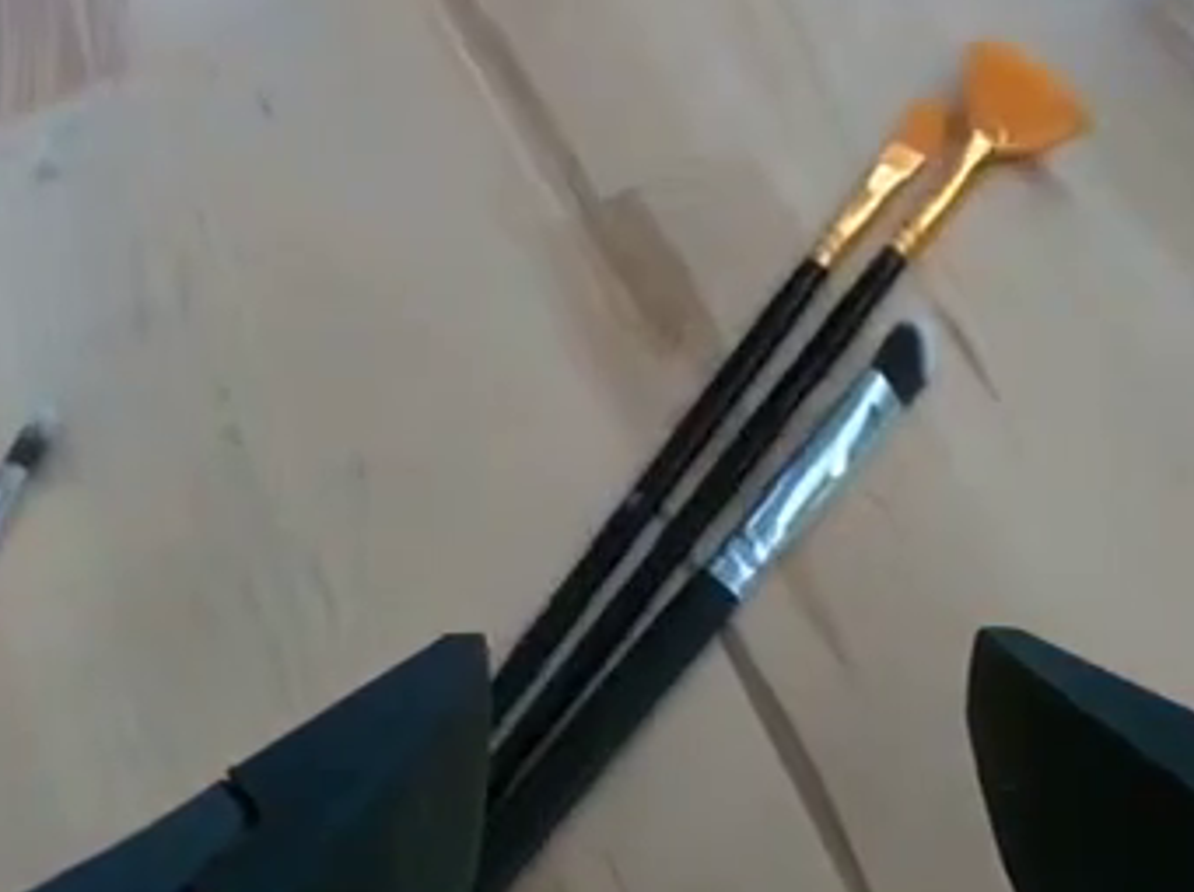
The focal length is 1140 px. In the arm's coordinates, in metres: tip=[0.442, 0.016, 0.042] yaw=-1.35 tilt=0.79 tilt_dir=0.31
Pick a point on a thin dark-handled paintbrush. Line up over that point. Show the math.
Thin dark-handled paintbrush: at (558, 778)
Going straight down, the gripper lands at: (757, 782)
Error right in the image ≈ -0.026 m
Error up in the image ≈ 0.000 m
Image right, in the arm's axes = (cos(yaw), sin(yaw)) = (cos(-1.35), sin(-1.35)) = (0.219, -0.976)
Image up, in the arm's axes = (-sin(yaw), cos(yaw)) = (0.976, 0.219)
Move = error right * image right + error up * image up = -0.026 * (0.219, -0.976) + 0.000 * (0.976, 0.219) = (-0.006, 0.025) m
New position = tip + move = (0.442, 0.016) + (-0.006, 0.025) = (0.436, 0.041) m
Length of the move = sqrt((-0.006)^2 + 0.025^2) = 0.026 m
Already lined up (within 0.02 m)? 0.026 >= 0.02, so no
